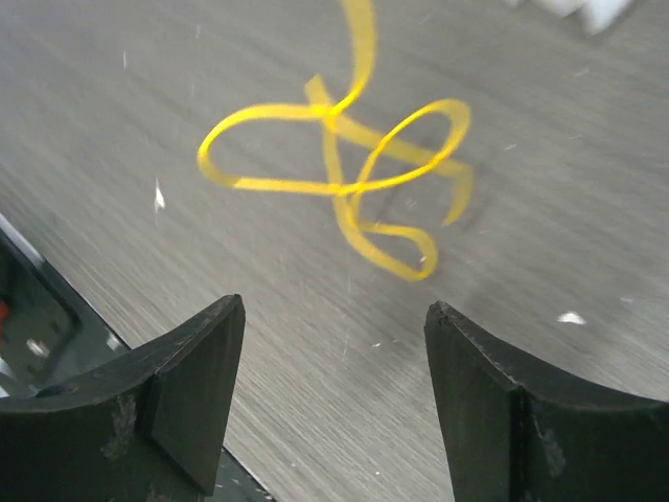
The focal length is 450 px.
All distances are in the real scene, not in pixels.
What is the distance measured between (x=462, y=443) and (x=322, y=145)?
0.22 meters

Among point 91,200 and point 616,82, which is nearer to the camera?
point 616,82

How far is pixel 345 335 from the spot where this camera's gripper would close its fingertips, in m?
0.13

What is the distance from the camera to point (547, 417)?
0.205 feet

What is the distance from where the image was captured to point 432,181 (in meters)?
0.26

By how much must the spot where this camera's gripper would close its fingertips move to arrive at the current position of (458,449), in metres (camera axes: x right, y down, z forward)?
(0.031, 0.028, -0.041)

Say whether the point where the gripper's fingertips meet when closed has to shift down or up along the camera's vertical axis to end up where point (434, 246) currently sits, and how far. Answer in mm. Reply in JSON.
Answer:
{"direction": "up", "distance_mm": 23}

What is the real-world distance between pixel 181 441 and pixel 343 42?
0.27 m

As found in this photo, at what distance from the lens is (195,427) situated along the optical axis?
0.10 meters

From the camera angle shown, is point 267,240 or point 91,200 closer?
point 267,240

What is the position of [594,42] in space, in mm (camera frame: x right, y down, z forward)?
(140, -112, 240)

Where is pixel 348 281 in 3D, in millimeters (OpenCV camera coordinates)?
(9, 19, 275)

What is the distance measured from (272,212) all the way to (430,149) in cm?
10.8

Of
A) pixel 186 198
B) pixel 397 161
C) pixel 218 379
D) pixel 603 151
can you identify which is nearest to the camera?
pixel 218 379

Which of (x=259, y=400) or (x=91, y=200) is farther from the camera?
(x=91, y=200)

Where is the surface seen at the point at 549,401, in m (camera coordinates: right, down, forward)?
(0.032, 0.022, 0.066)

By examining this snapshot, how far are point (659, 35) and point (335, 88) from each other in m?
0.18

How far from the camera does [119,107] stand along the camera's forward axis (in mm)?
359

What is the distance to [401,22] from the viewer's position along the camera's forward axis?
0.28 m

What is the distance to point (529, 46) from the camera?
252 mm

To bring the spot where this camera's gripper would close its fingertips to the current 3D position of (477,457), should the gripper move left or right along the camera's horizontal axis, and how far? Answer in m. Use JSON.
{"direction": "right", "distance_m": 0.031}

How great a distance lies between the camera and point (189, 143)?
33.0cm

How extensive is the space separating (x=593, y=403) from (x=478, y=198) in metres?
0.20

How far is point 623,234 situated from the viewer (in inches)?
8.86

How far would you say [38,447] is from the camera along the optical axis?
2.01 inches

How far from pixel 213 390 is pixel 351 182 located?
186 millimetres

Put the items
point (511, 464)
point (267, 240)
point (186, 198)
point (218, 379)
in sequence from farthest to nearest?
point (186, 198), point (267, 240), point (218, 379), point (511, 464)
